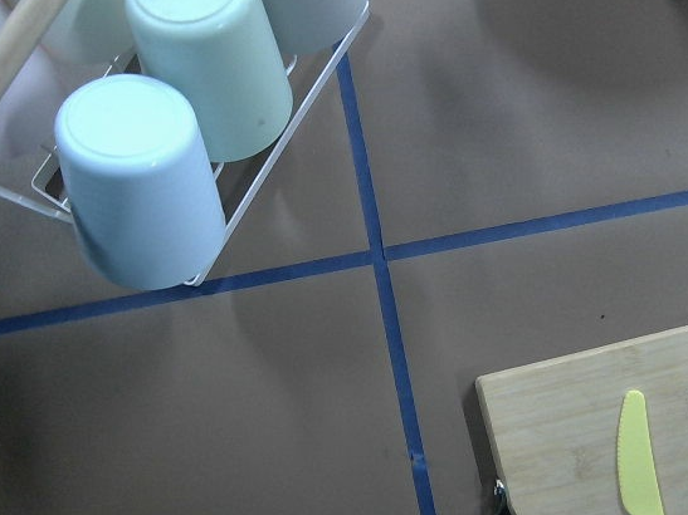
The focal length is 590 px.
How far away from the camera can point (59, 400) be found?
38.0 centimetres

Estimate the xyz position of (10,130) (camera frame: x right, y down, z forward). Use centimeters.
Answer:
(-17.4, -6.7, 30.9)

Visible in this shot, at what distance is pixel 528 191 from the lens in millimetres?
391

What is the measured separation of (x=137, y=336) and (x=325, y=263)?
132 mm

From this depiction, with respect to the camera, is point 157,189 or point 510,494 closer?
point 157,189

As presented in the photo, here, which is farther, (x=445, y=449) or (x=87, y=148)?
(x=445, y=449)

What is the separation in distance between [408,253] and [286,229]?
83mm

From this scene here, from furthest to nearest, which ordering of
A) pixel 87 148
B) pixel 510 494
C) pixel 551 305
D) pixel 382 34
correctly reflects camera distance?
pixel 382 34, pixel 551 305, pixel 510 494, pixel 87 148

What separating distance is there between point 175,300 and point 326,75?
184 mm

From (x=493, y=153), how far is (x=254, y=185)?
0.162m

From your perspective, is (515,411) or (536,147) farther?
(536,147)

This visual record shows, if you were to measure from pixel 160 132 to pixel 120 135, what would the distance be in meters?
0.016

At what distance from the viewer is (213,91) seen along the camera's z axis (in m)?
0.269

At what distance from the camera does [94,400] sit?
0.380 m

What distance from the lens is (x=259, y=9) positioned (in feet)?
0.862

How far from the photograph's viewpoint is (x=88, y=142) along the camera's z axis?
238mm

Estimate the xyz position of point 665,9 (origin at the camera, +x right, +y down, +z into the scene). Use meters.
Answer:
(0.224, -0.173, 0.405)

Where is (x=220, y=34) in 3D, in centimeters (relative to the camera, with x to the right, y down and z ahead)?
(-5.2, -9.5, 25.1)

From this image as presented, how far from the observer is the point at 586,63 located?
402 mm

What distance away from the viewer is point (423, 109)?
40.2 cm

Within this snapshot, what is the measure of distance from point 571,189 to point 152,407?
311mm

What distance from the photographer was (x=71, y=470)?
0.373m

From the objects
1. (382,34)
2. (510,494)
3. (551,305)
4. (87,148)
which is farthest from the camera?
(382,34)
